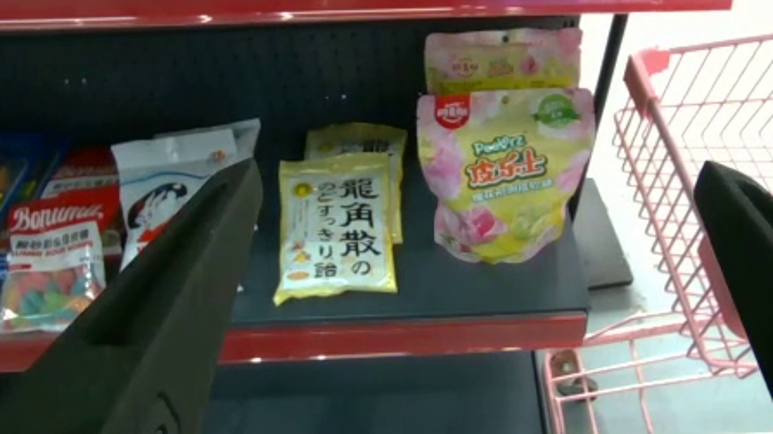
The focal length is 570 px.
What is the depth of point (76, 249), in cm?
61.0
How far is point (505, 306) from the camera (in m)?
0.610
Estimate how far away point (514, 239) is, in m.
0.617
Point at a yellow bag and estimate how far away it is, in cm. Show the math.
Position in the image: (341, 225)
Edges: (281, 230), (388, 224)
Apparent span = sqrt((388 - 281)^2 + (230 - 224)^2) = 107 px
Actual span: about 12.1 cm
Distance from the camera = focal length * actual span / apparent span = 570 * 12.1 / 107 = 64.5 cm
